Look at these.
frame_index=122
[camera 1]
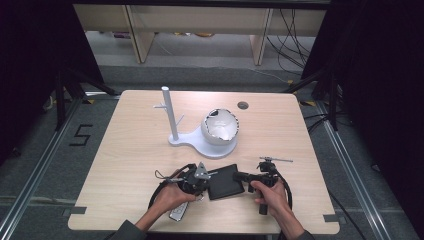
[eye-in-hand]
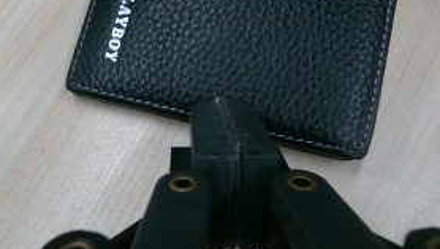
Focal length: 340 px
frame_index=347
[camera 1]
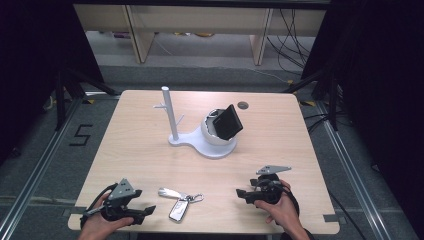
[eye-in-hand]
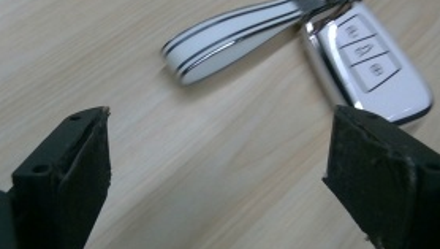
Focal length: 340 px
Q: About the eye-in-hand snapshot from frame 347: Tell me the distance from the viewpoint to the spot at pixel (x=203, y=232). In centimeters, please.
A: 13.4 centimeters
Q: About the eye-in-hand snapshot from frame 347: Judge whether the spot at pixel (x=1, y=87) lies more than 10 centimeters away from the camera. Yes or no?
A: yes
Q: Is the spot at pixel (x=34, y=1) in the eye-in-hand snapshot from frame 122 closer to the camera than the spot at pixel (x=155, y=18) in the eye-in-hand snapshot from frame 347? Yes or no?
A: yes
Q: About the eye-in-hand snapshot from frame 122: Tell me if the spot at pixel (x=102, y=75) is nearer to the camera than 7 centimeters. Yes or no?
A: no
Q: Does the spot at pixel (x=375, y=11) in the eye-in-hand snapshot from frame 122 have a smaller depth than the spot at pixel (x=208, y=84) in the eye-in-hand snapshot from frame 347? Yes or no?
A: yes
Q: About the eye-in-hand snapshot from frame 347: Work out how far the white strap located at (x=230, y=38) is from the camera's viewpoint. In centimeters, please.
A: 14.9 centimeters
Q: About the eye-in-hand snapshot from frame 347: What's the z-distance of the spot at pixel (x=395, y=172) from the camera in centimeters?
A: 7.3 centimeters
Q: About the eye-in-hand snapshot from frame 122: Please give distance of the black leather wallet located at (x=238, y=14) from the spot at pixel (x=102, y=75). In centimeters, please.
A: 5.1 centimeters
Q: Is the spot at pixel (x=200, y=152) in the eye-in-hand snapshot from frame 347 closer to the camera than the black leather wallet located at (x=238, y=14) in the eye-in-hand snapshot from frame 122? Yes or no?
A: no
